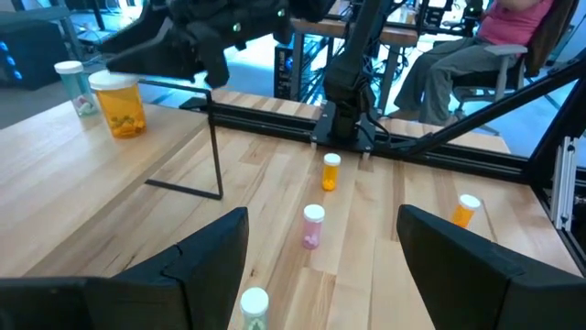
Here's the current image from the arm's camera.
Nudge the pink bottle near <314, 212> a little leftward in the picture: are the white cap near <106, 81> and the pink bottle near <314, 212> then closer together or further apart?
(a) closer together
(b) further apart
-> (a) closer together
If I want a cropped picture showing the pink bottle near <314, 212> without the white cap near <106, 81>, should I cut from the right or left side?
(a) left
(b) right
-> (a) left
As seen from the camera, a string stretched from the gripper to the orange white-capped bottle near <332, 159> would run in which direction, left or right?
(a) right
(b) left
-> (a) right
